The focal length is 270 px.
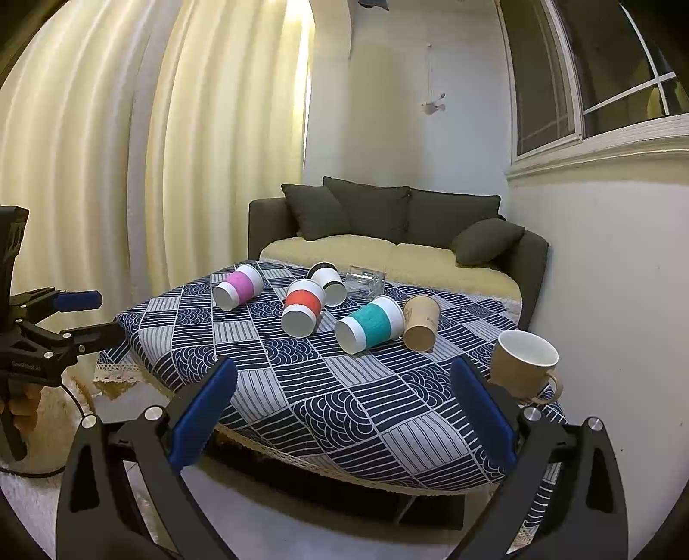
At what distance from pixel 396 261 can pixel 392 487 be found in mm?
905

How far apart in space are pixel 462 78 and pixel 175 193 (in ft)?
5.790

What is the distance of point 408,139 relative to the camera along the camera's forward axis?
143.9cm

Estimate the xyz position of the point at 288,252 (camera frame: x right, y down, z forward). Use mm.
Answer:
(-223, -146, 1111)

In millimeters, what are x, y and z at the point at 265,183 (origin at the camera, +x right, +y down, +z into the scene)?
(-464, -634, 1497)

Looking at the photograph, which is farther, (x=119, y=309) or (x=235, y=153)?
(x=235, y=153)

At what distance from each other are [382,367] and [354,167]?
5.045ft

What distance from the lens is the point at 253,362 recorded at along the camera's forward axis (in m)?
0.340

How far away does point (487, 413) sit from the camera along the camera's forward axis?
2.87 inches

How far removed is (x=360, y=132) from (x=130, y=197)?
1.411 m

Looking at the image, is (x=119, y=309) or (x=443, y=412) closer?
(x=443, y=412)

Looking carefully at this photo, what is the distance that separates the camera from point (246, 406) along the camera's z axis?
0.950 feet

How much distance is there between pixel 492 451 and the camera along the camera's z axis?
0.066 metres

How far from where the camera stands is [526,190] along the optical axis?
103.7 centimetres

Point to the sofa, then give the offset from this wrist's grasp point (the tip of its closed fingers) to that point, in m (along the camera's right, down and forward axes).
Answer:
(388,216), offset (0.266, -0.433, 1.314)

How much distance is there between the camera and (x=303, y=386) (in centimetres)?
30.7

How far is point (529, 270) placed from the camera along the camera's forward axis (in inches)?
33.52

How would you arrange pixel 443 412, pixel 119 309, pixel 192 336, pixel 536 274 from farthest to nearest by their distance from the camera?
pixel 536 274, pixel 119 309, pixel 192 336, pixel 443 412
